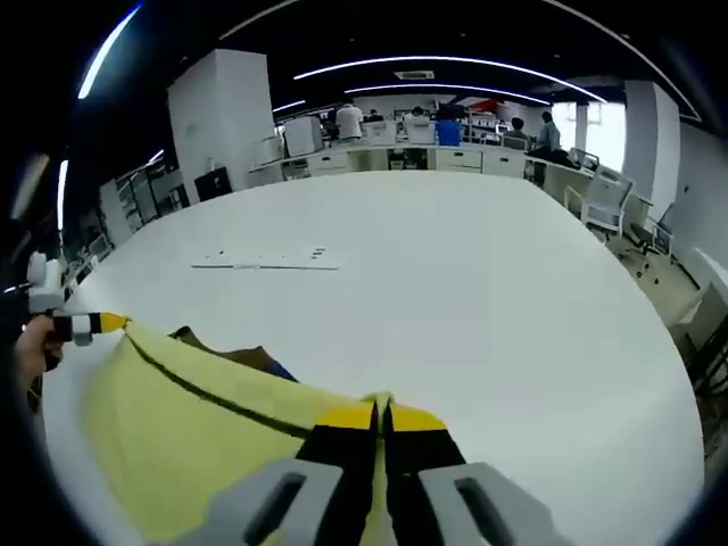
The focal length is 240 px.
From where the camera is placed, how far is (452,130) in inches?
64.96

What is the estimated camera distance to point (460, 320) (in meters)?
0.193

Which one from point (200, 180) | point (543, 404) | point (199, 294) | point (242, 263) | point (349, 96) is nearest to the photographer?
point (543, 404)

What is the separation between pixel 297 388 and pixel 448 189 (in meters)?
0.520

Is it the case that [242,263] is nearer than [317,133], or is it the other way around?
[242,263]

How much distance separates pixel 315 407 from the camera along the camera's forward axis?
122 millimetres

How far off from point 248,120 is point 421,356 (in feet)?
10.951

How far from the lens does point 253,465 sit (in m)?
0.100

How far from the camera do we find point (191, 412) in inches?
4.76

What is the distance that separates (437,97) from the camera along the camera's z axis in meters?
4.347

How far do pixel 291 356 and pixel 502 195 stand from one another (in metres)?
0.535

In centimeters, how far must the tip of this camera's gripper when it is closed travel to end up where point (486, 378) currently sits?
6.9

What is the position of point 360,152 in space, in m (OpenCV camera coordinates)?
(-0.150, -1.391, 2.155)

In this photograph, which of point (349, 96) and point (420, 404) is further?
point (349, 96)

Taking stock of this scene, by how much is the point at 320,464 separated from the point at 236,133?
3.157m

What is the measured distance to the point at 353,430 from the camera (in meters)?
0.082

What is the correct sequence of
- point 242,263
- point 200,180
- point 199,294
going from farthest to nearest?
1. point 200,180
2. point 242,263
3. point 199,294

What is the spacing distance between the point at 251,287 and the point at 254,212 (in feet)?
1.174

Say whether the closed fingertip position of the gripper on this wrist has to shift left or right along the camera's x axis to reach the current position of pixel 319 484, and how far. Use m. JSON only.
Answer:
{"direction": "left", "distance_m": 0.026}

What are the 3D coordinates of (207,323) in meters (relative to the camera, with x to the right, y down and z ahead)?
(-0.184, 0.037, 0.216)

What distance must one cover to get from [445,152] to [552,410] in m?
2.040

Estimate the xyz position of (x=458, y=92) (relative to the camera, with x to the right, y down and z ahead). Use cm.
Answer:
(207.0, -484.9, 413.6)

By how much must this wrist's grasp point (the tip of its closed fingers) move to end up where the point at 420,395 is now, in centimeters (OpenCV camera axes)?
(1.9, 1.4, 1.7)

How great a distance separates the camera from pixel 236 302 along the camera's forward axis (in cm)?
24.2

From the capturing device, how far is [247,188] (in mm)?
2353

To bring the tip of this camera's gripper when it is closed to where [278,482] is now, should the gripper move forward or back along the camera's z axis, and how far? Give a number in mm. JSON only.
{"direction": "back", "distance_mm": 82}
